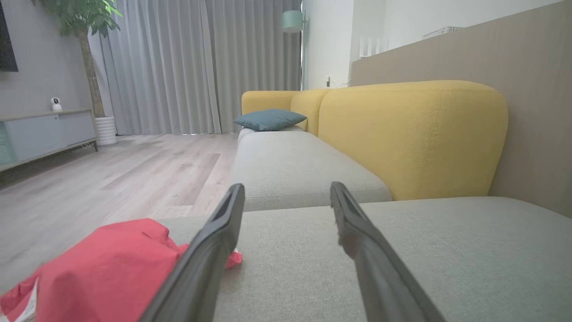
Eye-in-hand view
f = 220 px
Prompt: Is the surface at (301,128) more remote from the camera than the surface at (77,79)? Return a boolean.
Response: False

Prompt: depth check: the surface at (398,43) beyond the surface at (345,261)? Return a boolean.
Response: True

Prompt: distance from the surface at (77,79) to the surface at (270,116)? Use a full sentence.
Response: The direct distance between the surface at (77,79) and the surface at (270,116) works out to 2.69 m.

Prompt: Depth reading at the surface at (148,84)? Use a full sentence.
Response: From the viewpoint of this photo, the surface at (148,84) is 3.34 m away.

